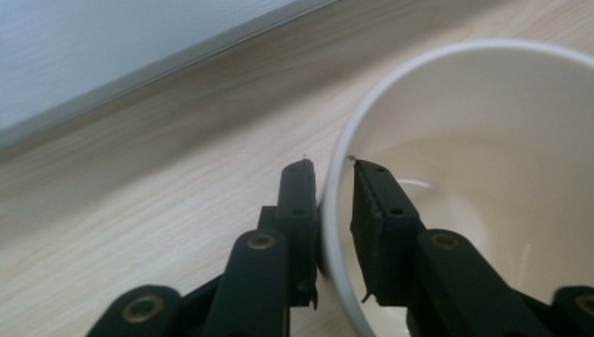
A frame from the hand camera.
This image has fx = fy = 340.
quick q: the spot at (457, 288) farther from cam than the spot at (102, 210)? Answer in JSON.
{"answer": false}

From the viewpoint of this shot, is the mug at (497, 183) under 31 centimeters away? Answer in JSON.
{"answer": true}

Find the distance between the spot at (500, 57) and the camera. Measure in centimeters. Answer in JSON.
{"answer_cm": 10.2}

